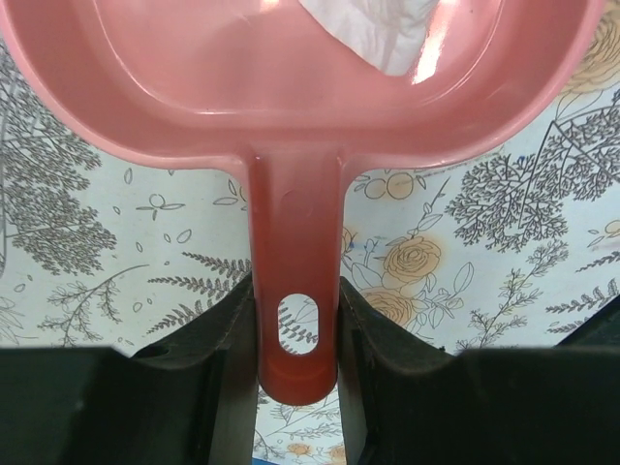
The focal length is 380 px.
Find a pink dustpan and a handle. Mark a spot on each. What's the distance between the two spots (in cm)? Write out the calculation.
Pink dustpan: at (239, 87), depth ≈ 12.5 cm
Handle: at (295, 199), depth ≈ 11.0 cm
Offset in the image plane ≈ 4.3 cm
Depth offset = 12.5 − 11.0 = 1.5 cm
Distance = √(offset in the image plane² + depth offset²) = √(4.3² + 1.5²) = 4.6 cm
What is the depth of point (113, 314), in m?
0.21
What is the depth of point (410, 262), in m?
0.18
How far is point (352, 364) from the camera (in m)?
0.10
